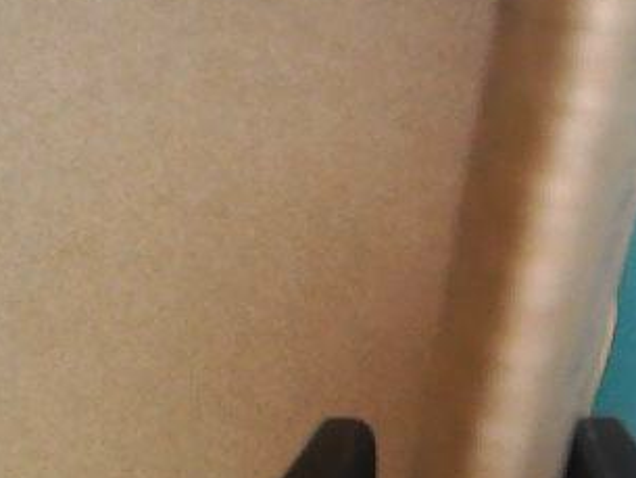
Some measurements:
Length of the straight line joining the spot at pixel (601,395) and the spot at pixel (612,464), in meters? Roughly 0.142 m
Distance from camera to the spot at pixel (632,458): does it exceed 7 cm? Yes
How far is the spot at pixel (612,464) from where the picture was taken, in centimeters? Roughly 10.1 cm
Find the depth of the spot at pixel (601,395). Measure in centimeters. Roughly 23.8 cm
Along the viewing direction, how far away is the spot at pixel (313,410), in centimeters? Roughly 17.3 cm
